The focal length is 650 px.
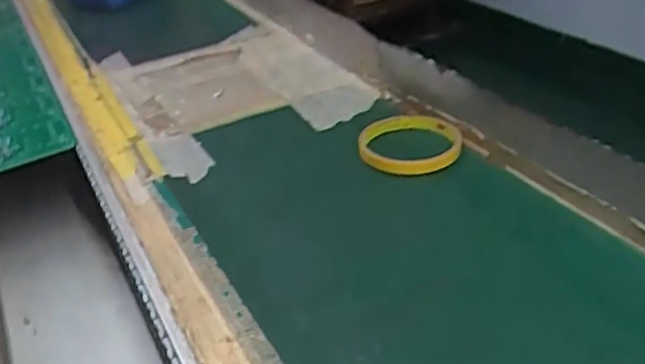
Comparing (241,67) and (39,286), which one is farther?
(241,67)

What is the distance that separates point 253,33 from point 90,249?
338mm

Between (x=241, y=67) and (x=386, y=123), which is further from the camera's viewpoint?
(x=241, y=67)

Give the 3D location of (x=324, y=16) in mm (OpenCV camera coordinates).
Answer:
(2, -195, 769)

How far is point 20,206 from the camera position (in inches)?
28.96

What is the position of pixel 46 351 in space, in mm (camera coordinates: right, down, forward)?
(-248, 152, 582)

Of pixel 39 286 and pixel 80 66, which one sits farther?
pixel 80 66

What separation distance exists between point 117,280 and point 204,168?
172 mm

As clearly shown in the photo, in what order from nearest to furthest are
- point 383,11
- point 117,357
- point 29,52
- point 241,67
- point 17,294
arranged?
point 117,357, point 17,294, point 241,67, point 29,52, point 383,11

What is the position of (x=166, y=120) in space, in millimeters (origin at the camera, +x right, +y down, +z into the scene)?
(-160, -63, 666)

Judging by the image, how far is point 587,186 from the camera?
0.43 m

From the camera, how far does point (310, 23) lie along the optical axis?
81.1 centimetres

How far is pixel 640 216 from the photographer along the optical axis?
0.40 metres

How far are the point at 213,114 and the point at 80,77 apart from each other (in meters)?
0.25

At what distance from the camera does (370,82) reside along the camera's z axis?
65.5 cm

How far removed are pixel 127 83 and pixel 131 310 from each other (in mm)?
290

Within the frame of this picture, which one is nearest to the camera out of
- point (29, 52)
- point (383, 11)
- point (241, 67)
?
point (241, 67)

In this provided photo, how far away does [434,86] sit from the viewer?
559 mm

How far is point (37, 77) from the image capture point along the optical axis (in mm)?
840

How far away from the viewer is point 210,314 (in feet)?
1.31

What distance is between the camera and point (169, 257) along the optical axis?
17.82 inches

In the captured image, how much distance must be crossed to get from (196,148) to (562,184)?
0.32 m

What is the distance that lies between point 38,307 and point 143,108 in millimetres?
222
